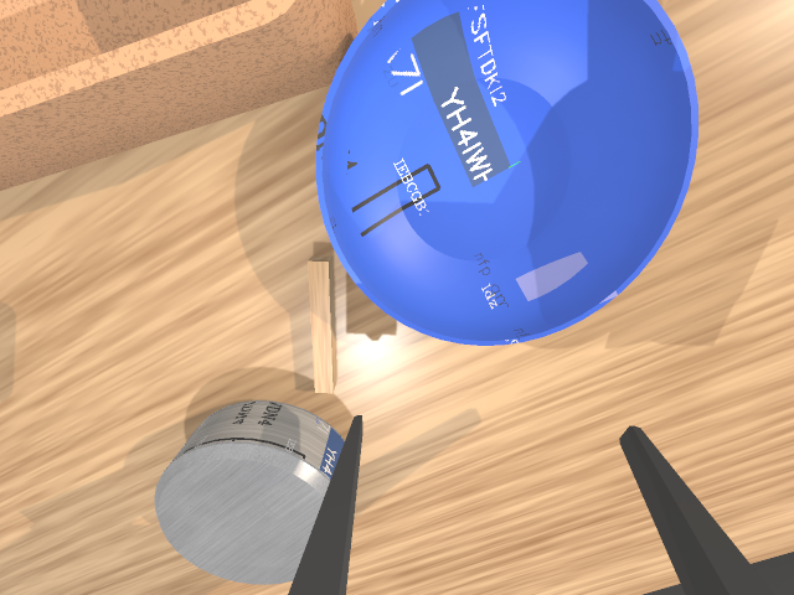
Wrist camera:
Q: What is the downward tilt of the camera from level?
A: 69 deg.
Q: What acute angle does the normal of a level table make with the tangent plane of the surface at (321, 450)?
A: 0 deg.
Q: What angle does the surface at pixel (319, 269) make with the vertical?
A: 90 deg.
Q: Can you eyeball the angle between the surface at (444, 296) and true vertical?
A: 47 deg.
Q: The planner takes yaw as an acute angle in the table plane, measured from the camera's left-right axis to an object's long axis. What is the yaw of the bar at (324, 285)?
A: 88 deg.
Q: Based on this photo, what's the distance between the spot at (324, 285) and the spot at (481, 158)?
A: 3 inches.
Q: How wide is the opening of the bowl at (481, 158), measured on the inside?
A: 4 inches.
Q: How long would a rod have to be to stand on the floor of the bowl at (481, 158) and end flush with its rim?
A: 1 inch.
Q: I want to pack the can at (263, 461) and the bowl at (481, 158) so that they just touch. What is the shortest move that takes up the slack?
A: 3 inches.
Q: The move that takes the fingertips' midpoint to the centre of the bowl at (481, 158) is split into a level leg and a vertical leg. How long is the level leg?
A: 3 inches.
